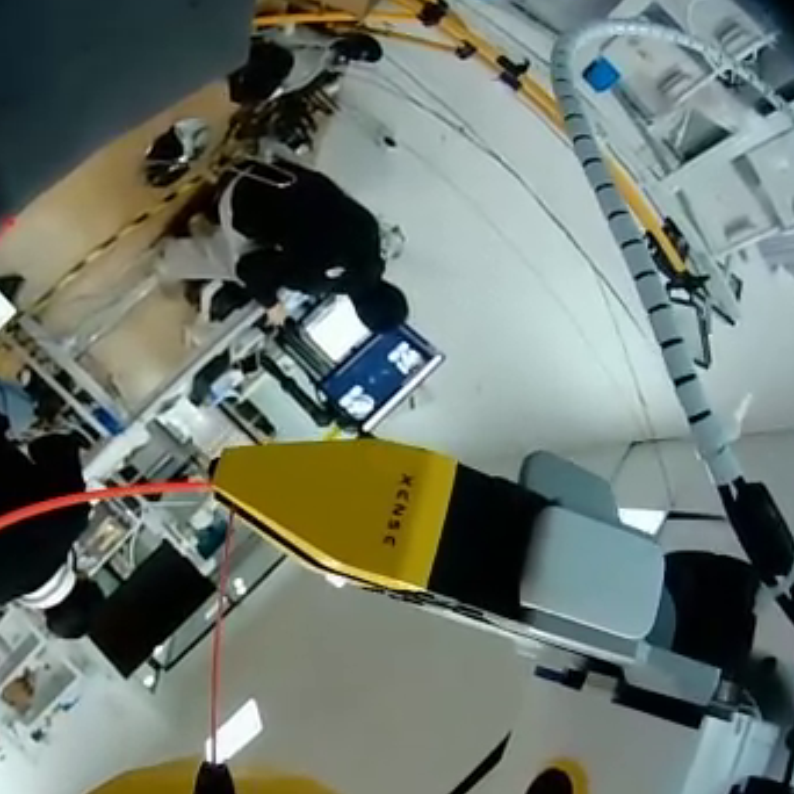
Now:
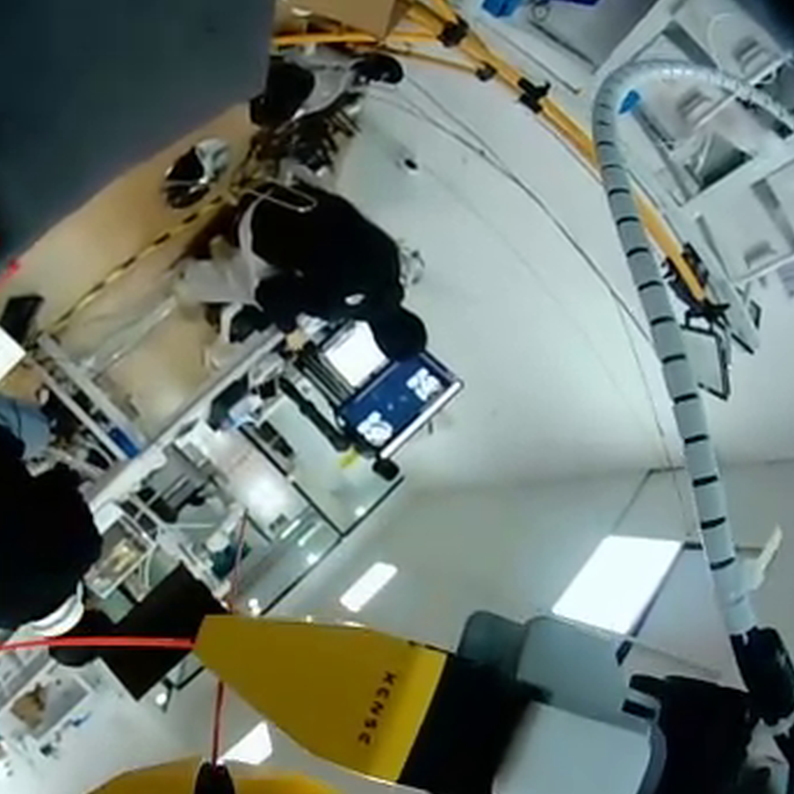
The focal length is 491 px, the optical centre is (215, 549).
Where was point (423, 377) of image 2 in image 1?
[404, 350]
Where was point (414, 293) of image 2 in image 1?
[394, 268]
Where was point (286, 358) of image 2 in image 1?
[267, 333]
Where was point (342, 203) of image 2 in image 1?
[322, 178]
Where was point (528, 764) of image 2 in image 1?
[550, 568]
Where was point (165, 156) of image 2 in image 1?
[146, 132]
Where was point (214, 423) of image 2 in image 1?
[196, 399]
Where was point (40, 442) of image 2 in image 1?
[24, 421]
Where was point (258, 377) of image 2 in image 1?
[240, 351]
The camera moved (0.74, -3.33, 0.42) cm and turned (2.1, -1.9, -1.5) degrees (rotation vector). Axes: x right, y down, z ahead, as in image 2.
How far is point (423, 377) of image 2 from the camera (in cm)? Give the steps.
Match in image 1: (404, 350)
Lens distortion: too large to triangulate
Depth: about 220.3 cm
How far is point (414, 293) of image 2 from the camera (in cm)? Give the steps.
Match in image 1: (394, 268)
Lens distortion: too large to triangulate
Depth: about 288.1 cm
